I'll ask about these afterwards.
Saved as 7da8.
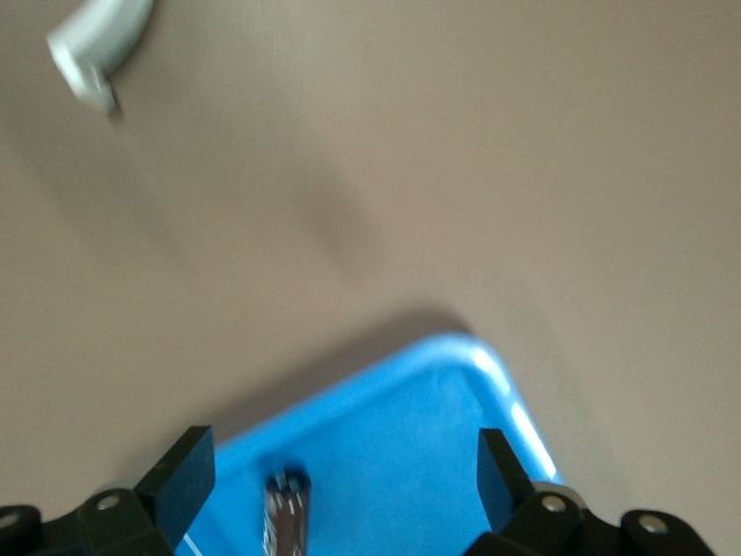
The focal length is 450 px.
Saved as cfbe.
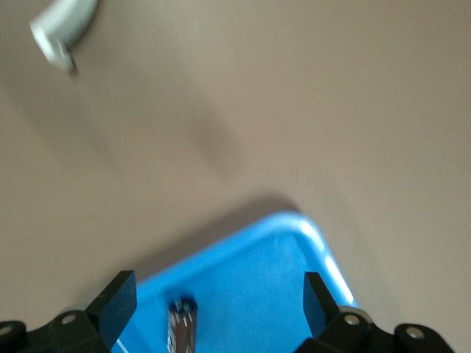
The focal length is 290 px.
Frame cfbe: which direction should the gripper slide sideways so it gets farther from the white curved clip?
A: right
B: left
A: right
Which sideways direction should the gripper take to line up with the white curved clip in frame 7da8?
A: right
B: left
B: left
